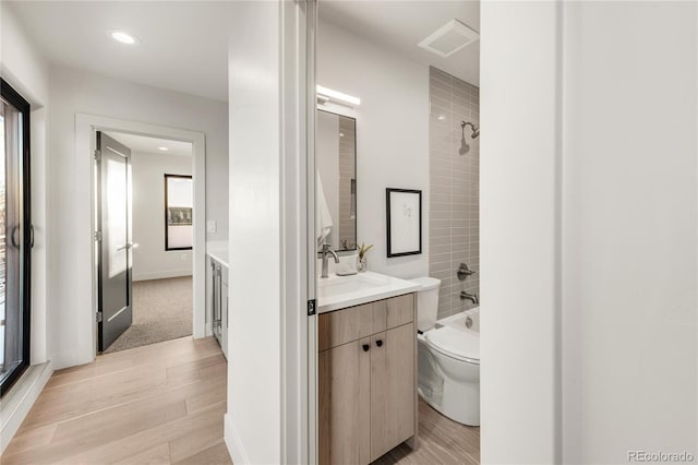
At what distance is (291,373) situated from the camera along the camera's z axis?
109 cm

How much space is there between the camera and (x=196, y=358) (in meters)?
2.63

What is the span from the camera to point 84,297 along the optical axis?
250 centimetres

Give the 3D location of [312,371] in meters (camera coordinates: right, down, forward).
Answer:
(-0.14, 0.53, 1.14)

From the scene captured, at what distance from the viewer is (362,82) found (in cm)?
208

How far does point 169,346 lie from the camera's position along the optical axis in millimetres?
2861

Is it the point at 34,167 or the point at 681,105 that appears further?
the point at 34,167

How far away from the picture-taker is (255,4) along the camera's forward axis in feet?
4.24

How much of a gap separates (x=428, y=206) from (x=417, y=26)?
4.14 feet

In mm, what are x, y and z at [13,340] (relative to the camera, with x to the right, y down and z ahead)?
(-2271, 727, 2020)

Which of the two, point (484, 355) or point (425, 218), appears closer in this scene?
point (484, 355)

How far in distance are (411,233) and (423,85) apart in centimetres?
122

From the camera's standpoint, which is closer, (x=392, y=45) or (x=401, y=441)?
(x=401, y=441)

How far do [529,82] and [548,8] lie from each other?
0.07m

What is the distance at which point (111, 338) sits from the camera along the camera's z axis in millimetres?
2877

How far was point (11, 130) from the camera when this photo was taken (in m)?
1.93

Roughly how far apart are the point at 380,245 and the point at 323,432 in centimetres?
124

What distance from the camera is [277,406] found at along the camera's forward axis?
109 cm

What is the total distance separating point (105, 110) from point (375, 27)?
2.35m

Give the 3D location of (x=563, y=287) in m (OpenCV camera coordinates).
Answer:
(0.23, 0.06, 0.31)

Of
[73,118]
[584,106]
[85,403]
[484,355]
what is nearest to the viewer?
[584,106]

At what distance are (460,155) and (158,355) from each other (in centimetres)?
328

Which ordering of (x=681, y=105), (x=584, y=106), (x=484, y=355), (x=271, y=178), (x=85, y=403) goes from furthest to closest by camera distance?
(x=85, y=403) → (x=271, y=178) → (x=484, y=355) → (x=584, y=106) → (x=681, y=105)
